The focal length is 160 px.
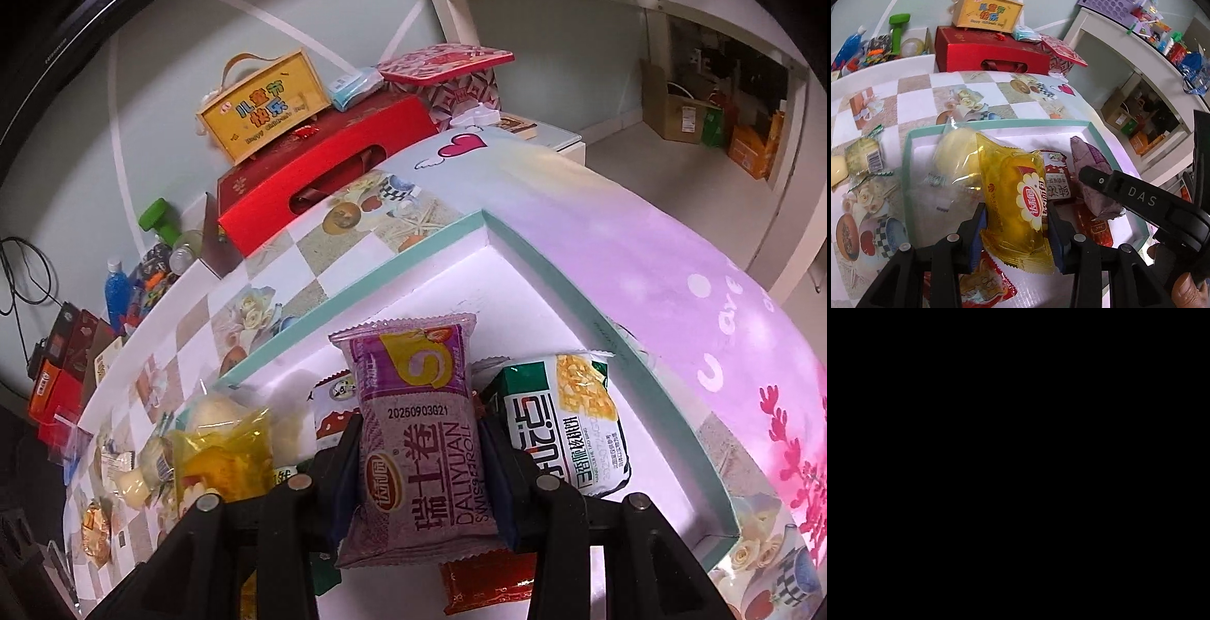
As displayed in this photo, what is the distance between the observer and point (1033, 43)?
503 mm

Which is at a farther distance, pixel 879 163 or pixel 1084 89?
pixel 1084 89

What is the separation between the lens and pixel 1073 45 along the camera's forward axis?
0.617 metres

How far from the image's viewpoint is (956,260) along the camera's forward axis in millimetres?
60

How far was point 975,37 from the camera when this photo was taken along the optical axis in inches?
14.23

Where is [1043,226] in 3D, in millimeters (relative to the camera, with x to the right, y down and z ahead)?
(14, 45, 94)

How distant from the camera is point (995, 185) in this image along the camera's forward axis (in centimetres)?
10.4

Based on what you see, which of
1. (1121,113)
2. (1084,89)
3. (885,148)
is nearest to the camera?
(885,148)

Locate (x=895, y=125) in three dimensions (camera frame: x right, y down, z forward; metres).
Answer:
(-0.171, -0.043, 0.174)

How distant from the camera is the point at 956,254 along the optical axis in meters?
0.063

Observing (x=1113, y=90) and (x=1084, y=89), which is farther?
(x=1113, y=90)

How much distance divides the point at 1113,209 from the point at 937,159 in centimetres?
18.1

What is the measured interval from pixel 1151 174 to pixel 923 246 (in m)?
0.664

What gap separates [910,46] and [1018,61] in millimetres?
298

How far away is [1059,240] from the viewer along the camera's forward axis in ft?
0.239

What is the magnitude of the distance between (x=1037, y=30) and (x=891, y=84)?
2.171ft

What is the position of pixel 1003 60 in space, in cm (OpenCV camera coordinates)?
(-4.3, -25.8, 39.3)

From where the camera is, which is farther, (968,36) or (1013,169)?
(968,36)

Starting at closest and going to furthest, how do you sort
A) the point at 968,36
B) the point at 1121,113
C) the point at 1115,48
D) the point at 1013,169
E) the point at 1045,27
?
the point at 1013,169
the point at 968,36
the point at 1115,48
the point at 1045,27
the point at 1121,113

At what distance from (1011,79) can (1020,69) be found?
150 mm

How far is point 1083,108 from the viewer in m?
0.373

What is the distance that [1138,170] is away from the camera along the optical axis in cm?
128.9
